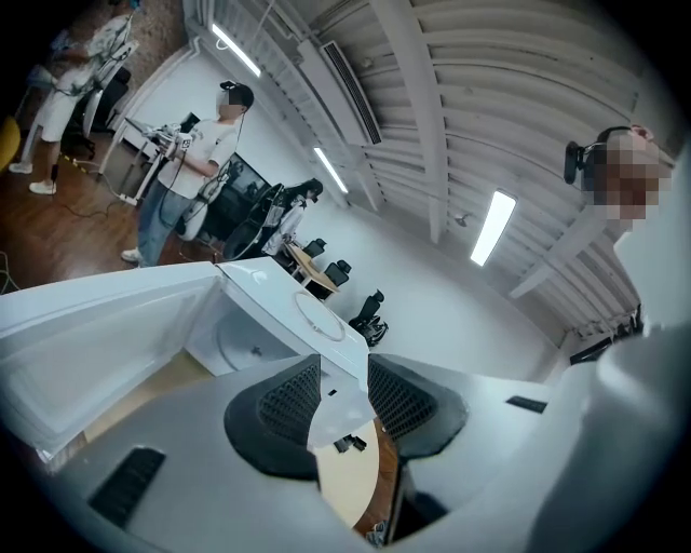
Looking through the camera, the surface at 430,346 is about 248.2 cm away.
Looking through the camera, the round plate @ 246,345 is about 42.3 cm away.
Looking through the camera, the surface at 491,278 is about 232.4 cm away.
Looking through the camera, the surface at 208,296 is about 25.5 cm away.
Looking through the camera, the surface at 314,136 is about 316.5 cm away.
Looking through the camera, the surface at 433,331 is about 254.1 cm away.
